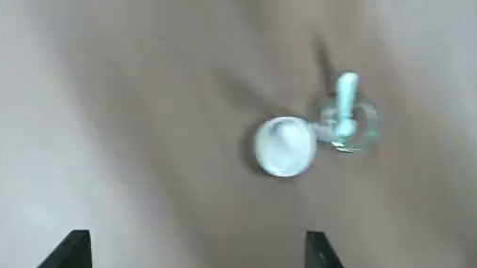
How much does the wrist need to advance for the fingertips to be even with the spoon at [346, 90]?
290 millimetres.
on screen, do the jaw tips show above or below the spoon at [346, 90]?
Below.
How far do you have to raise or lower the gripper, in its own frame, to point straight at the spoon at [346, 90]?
Up by 48 millimetres.
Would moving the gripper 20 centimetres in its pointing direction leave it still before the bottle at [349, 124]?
Yes.
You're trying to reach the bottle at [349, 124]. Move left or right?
Right.
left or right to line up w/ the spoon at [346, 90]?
Right.
